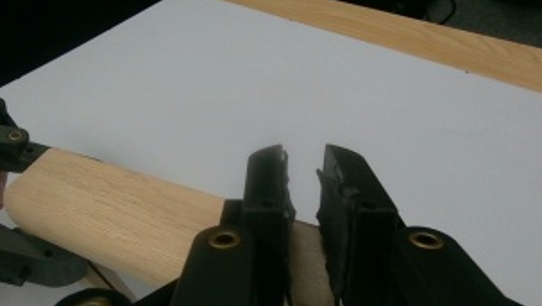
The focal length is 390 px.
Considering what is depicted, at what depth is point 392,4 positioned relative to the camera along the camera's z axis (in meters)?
1.453

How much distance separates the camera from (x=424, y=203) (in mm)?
251

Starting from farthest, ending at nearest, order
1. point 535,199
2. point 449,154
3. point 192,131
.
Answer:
1. point 192,131
2. point 449,154
3. point 535,199

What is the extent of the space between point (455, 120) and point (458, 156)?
3.8 cm

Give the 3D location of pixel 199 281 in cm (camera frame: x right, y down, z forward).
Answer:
(-1.1, 2.0, 6.0)

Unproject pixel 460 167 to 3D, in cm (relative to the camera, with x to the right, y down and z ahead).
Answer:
(13.0, 1.0, 26.7)

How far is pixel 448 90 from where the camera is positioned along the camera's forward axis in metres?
0.325

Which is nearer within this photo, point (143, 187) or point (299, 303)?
point (299, 303)

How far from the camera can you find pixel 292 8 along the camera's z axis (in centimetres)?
50.7

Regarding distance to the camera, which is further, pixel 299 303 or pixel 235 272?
pixel 299 303

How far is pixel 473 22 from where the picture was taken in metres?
1.519

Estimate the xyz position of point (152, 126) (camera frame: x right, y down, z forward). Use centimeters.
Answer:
(-10.5, -2.4, 34.4)

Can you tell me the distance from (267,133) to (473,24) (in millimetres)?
1505

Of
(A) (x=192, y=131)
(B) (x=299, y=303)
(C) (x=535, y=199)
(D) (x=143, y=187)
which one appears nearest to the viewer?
(B) (x=299, y=303)

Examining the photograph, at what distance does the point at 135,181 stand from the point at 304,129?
0.198 meters

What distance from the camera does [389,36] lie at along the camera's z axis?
429 millimetres

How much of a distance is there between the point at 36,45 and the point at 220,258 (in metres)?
0.751

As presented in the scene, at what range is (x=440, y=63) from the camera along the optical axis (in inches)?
13.81

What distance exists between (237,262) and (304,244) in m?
0.033

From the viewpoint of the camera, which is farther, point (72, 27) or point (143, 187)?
point (72, 27)

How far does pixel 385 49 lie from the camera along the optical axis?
379mm

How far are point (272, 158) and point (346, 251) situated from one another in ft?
0.097

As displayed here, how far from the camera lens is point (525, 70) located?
1.179ft
